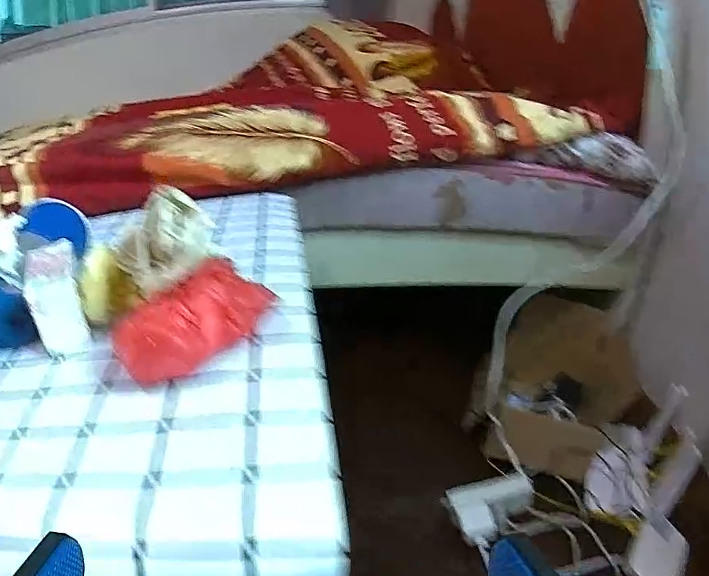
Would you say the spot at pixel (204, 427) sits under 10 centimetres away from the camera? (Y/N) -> N.
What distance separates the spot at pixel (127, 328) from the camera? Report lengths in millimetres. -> 244 millimetres.
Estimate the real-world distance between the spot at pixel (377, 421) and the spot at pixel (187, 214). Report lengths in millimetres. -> 690 millimetres.
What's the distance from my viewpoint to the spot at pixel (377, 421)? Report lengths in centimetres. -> 87.2 centimetres.
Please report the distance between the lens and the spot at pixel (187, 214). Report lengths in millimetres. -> 261 millimetres.
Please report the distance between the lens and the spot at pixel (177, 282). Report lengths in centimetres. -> 26.4 centimetres.
